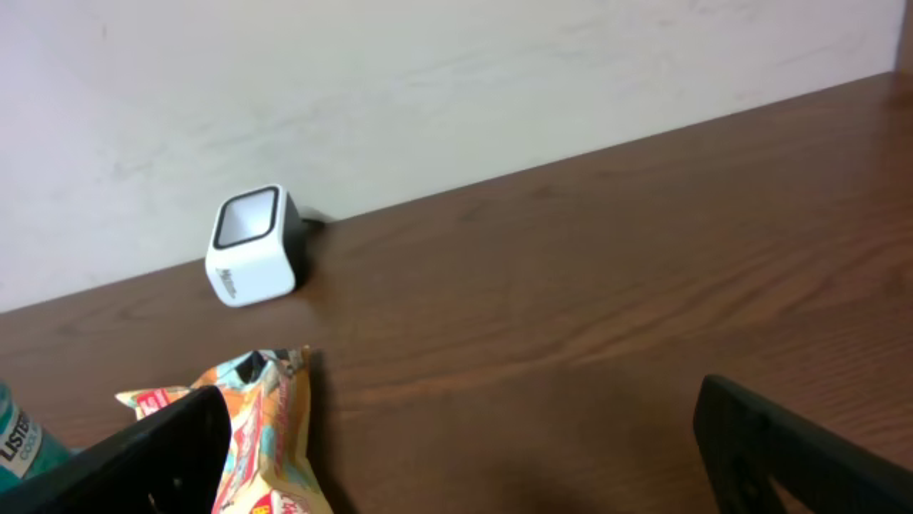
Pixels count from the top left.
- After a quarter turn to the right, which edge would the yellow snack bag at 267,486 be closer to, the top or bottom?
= top
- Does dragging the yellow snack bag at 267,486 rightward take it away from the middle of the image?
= no
